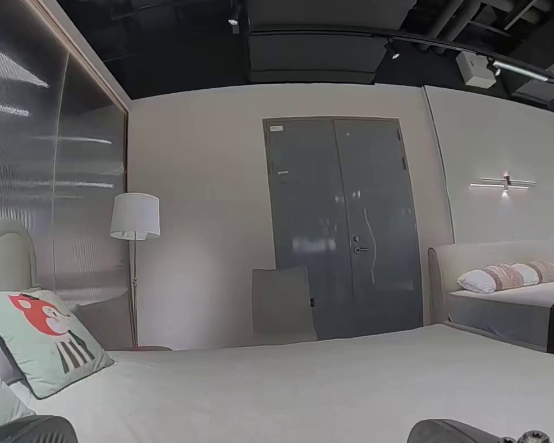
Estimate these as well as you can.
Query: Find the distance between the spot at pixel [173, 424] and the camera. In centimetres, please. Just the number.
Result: 54.1
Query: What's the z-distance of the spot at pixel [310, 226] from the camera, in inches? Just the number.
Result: 117.0
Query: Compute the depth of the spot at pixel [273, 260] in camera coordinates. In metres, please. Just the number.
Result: 2.882
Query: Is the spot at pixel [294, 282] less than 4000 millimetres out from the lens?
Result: yes
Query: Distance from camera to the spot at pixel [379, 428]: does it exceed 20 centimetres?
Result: yes
